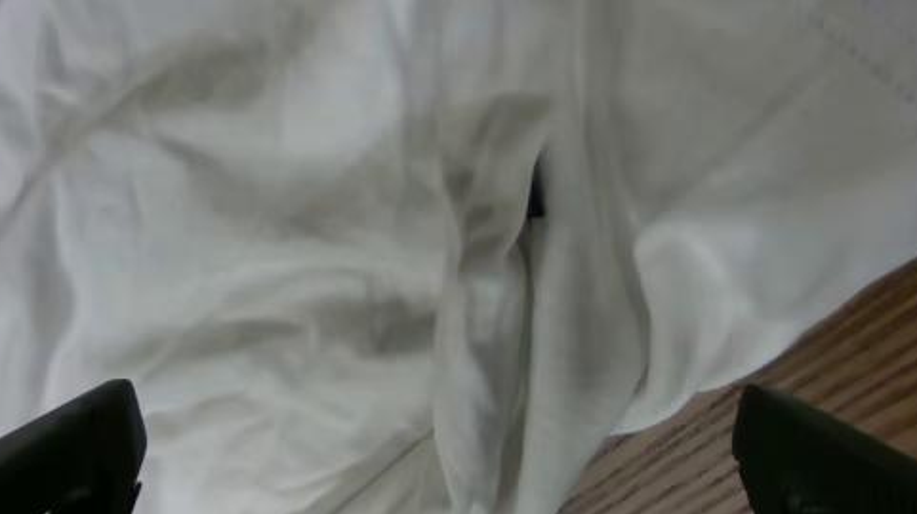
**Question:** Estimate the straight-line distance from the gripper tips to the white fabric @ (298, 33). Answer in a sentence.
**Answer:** From the end effector fingertips to the white fabric @ (298, 33) it is 8.9 cm.

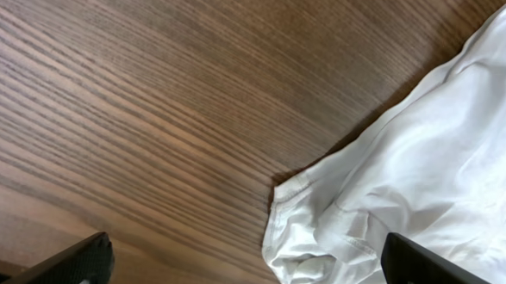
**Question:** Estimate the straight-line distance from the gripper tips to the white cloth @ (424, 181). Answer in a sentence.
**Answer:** From the end effector fingertips to the white cloth @ (424, 181) it is 17.8 cm.

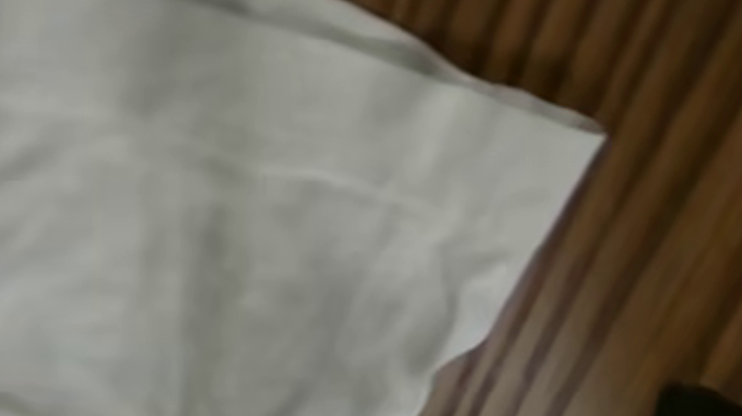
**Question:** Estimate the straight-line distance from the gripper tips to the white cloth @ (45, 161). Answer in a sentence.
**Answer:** From the end effector fingertips to the white cloth @ (45, 161) it is 7.4 cm.

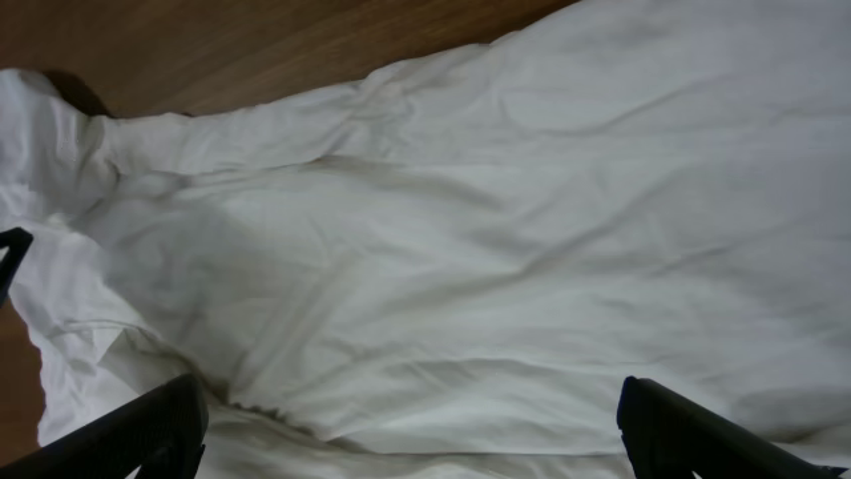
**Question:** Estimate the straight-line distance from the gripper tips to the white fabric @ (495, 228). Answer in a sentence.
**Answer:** From the end effector fingertips to the white fabric @ (495, 228) it is 14.4 cm.

